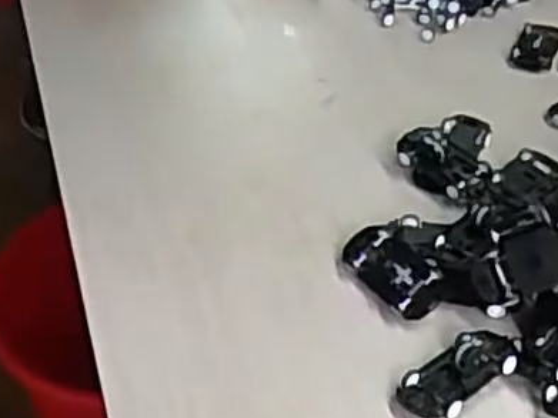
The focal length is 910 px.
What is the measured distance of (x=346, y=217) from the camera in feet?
1.729

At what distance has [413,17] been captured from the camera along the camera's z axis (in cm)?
71.6

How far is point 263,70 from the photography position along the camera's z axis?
2.206 ft

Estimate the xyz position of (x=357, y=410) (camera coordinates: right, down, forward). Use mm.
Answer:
(36, 93, 420)

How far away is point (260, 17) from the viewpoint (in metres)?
0.705

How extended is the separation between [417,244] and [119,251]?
16.6 centimetres

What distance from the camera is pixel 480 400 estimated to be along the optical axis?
0.427m

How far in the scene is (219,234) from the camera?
53.2 cm

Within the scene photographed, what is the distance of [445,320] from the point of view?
470 millimetres

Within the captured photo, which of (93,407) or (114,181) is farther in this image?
(93,407)

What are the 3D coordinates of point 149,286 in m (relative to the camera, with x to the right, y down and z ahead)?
(-0.071, 0.042, 0.495)

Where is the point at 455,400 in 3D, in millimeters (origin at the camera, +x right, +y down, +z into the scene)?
(82, 88, 418)

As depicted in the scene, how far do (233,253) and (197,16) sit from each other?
0.871 ft

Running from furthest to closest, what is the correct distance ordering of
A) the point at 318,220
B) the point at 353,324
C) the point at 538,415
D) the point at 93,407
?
the point at 93,407
the point at 318,220
the point at 353,324
the point at 538,415

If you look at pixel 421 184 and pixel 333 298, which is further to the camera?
pixel 421 184

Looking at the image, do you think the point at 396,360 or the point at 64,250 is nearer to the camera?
the point at 396,360

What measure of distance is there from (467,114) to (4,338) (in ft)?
1.988

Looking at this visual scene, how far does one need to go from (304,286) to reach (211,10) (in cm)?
30.4

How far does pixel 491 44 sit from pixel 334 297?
0.986 feet

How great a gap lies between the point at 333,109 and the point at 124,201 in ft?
0.530

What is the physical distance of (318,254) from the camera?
509 mm

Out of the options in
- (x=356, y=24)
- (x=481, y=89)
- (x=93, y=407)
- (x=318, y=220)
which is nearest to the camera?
(x=318, y=220)

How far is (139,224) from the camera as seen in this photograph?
538mm
